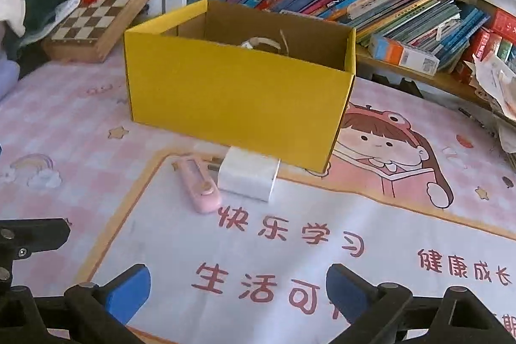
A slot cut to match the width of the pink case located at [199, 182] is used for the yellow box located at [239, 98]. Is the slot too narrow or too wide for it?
too narrow

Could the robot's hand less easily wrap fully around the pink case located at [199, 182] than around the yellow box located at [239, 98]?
no

